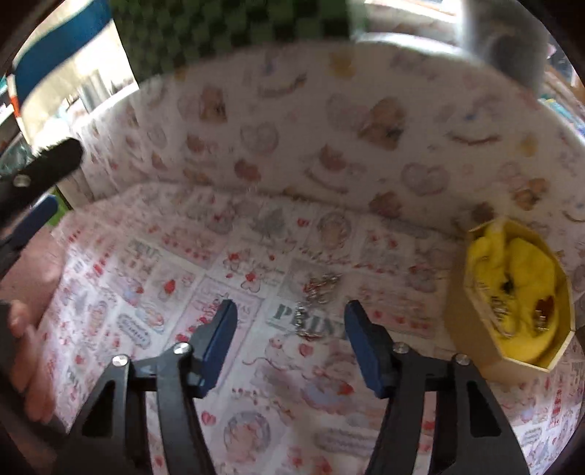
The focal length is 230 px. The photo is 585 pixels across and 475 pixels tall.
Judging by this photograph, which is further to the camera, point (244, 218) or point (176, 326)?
point (244, 218)

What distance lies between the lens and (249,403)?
0.11 m

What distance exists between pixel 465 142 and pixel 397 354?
0.437ft

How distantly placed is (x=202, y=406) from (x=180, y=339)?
5.2 centimetres

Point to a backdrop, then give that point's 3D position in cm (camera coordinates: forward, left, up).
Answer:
(329, 120), at (13.3, -2.6, 8.6)

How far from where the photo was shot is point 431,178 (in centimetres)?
13.3

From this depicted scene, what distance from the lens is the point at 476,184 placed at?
4.57 inches

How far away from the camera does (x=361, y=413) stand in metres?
0.10

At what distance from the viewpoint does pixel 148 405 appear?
10.3cm

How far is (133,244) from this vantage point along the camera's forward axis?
196mm

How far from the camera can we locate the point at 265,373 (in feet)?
0.40

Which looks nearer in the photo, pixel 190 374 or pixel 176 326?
pixel 190 374

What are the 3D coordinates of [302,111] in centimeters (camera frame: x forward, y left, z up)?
(13.4, -0.8, 9.4)

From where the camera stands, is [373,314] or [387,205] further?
[387,205]

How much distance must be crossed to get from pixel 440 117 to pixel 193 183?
25.5cm

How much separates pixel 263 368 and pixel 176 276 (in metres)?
0.10

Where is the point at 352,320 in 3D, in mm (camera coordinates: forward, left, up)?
(101, -30, -36)

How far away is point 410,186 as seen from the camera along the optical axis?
147mm
